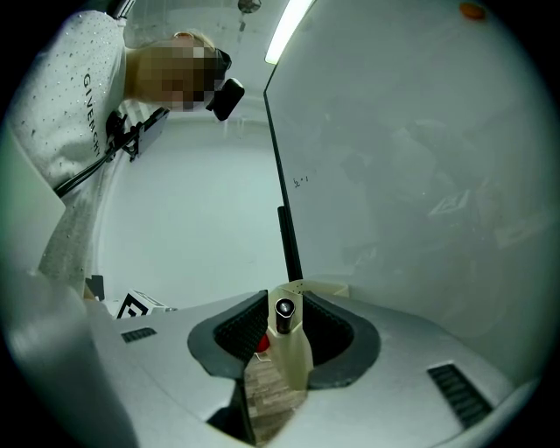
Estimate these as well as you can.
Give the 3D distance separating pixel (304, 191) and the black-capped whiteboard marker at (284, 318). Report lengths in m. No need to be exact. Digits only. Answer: 0.2
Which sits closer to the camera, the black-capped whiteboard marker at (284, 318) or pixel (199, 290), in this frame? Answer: black-capped whiteboard marker at (284, 318)
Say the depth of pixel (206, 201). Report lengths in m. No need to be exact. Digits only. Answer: 1.6
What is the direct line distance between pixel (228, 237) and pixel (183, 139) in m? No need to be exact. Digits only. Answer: 1.8
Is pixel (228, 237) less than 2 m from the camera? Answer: Yes.
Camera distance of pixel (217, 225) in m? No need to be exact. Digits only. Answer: 1.5
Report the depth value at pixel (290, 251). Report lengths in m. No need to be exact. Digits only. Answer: 0.3
